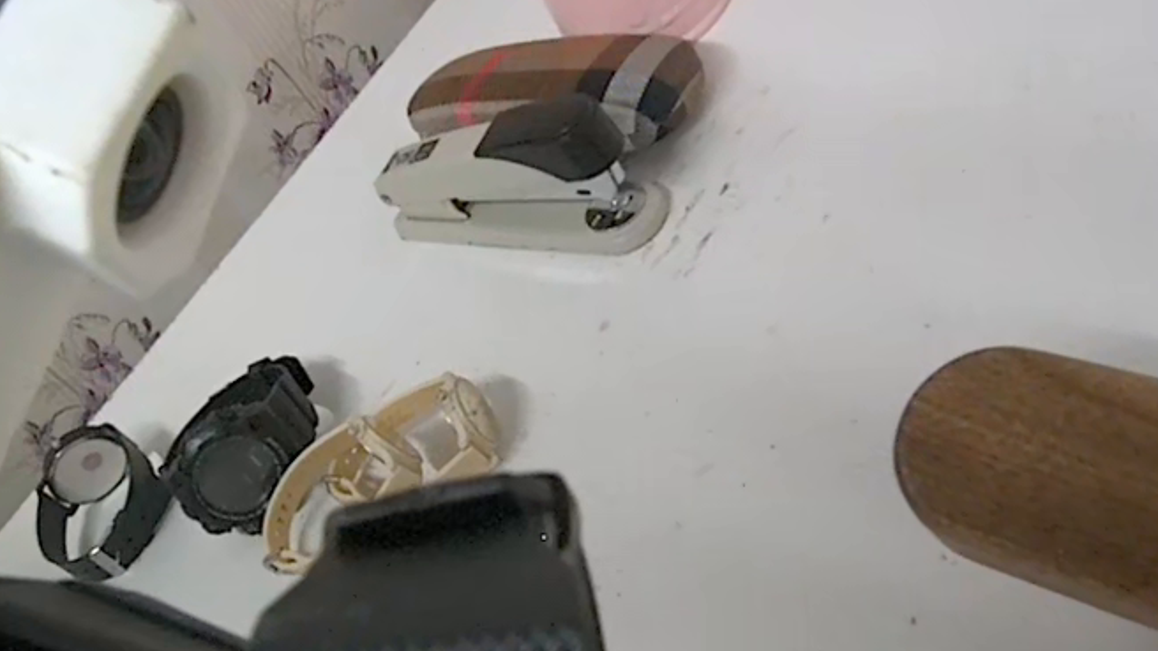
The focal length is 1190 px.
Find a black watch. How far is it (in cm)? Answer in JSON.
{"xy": [256, 424], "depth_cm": 51.0}
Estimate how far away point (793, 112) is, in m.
0.520
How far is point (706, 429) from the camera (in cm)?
44.3
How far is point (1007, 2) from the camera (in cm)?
49.3
